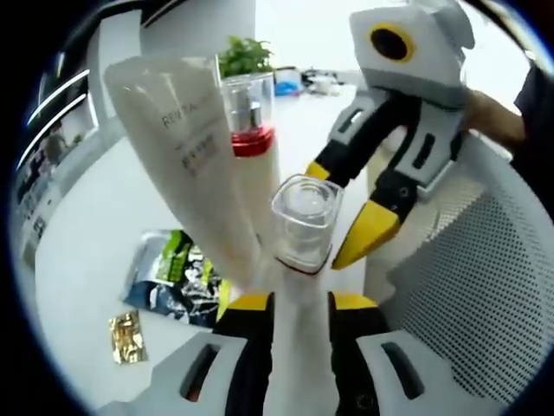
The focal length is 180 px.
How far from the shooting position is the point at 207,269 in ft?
0.571

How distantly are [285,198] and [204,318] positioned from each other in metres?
0.145

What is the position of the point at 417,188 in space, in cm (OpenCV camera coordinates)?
(6.5, -1.3, 8.1)

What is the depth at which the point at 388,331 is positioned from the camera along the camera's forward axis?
5.8 centimetres

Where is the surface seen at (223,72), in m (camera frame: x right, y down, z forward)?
(-0.348, -0.696, 0.660)

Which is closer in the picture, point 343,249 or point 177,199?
point 177,199

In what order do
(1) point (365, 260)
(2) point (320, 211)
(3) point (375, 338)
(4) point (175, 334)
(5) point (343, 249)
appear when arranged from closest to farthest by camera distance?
(3) point (375, 338)
(2) point (320, 211)
(5) point (343, 249)
(4) point (175, 334)
(1) point (365, 260)

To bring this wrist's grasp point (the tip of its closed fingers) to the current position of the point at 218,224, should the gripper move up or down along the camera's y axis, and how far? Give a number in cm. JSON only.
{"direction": "up", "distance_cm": 4.5}

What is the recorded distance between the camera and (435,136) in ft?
0.247

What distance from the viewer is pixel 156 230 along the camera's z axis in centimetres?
20.8

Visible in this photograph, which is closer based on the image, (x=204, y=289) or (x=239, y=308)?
(x=239, y=308)

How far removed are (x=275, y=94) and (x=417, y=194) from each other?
874 mm

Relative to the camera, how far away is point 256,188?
117 millimetres

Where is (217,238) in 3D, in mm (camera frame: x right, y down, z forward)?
(-40, 13, 90)

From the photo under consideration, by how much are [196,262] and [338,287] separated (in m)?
0.153

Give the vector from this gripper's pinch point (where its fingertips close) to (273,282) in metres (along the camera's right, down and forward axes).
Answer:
(-0.017, 0.017, 0.047)

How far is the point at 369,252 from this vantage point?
9.6cm

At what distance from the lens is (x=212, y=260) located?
0.330 ft

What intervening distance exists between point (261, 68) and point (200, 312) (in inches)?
38.76

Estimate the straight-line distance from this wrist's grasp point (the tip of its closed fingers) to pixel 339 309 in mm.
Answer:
48

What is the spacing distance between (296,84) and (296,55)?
1.445m

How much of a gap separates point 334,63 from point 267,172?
7.328 feet

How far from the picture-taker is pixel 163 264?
0.171 metres

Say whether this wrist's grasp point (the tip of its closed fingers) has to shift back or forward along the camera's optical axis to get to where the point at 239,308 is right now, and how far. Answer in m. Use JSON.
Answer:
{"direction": "back", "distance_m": 0.039}

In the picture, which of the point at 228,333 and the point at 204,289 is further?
the point at 204,289

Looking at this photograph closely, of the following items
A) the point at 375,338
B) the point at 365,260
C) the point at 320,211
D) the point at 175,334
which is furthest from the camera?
the point at 365,260

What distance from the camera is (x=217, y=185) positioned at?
0.258 feet
